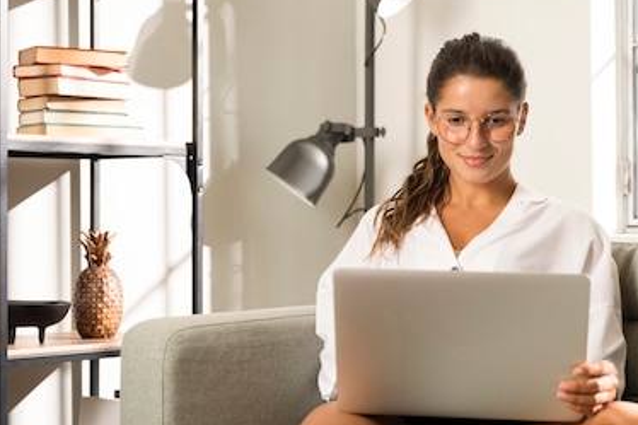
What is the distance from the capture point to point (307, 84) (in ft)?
13.8

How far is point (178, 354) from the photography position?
239 cm

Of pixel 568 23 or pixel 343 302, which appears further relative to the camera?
pixel 568 23

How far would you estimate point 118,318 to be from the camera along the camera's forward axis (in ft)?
10.9

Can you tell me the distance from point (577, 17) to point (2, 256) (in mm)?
1688

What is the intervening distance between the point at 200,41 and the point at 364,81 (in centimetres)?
90

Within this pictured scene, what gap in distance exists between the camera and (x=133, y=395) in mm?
2449

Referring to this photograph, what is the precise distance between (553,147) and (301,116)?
78 centimetres

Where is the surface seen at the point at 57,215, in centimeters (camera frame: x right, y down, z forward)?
(-66, 1, 359)

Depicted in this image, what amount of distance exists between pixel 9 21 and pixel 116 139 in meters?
0.48

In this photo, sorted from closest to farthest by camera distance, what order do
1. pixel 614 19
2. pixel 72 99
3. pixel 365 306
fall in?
pixel 365 306, pixel 72 99, pixel 614 19

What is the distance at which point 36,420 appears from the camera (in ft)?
11.6

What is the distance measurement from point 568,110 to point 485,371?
6.12ft

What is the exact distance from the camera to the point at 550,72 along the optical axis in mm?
3838

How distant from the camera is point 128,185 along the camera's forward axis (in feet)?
12.3

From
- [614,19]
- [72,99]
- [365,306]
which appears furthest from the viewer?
[614,19]

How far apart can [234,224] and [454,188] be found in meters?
1.57

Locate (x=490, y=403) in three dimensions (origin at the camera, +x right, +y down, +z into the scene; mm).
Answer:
(253, 282, 2084)

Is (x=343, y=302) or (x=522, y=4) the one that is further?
(x=522, y=4)

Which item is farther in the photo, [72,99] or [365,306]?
[72,99]

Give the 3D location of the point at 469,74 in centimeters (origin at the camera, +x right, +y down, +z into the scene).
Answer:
(26, -24, 243)

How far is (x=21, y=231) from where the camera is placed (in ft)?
11.5

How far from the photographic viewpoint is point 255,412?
248 cm
